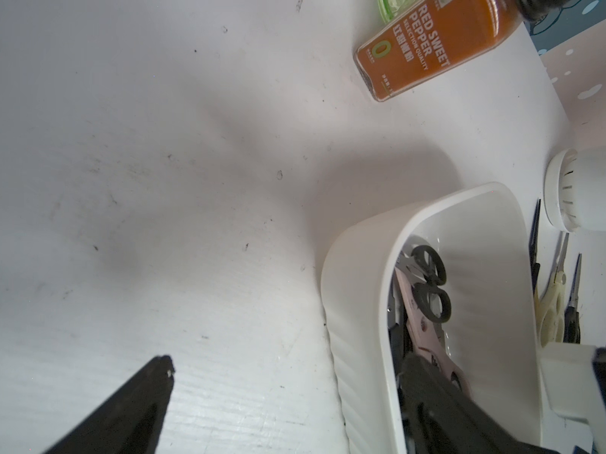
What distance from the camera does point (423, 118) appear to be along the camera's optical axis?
0.791ft

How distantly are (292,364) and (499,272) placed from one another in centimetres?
18.1

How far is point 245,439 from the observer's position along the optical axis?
0.156 m

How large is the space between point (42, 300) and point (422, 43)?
0.235 meters

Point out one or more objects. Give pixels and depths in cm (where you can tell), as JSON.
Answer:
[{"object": "box", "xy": [363, 243]}, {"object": "pinkish-beige scissors", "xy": [419, 318], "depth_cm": 19.2}]

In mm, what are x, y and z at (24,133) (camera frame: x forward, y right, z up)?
(99, -117, 37)

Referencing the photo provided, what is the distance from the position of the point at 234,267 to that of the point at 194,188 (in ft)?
0.156

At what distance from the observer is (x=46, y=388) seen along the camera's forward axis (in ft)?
0.347

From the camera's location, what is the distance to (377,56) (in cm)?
17.9

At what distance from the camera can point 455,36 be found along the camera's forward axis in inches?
5.78

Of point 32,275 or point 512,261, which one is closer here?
point 32,275

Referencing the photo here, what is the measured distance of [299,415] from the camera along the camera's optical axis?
17.6 centimetres

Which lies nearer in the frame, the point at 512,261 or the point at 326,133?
the point at 326,133

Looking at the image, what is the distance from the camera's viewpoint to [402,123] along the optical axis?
0.225 metres

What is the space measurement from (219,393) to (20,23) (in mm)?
190

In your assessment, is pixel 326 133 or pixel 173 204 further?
pixel 326 133

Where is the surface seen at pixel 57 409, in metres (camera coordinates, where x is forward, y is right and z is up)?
(0.108, -0.109, -0.076)

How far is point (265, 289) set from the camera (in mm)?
160
